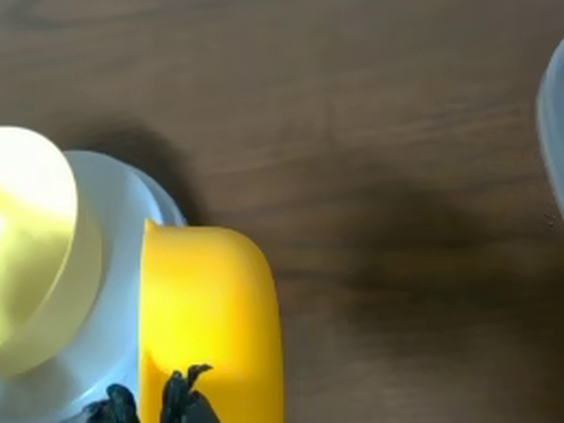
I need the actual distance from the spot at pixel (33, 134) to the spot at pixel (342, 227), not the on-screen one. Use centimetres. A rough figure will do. 15 cm
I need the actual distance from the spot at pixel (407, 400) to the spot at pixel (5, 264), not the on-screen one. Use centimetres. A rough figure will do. 19 cm
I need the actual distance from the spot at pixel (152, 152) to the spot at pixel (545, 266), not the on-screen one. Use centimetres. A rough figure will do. 20 cm
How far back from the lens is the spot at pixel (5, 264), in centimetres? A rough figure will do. 33 cm
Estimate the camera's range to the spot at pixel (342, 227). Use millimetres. 338 mm
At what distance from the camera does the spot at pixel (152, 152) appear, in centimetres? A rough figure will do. 39 cm
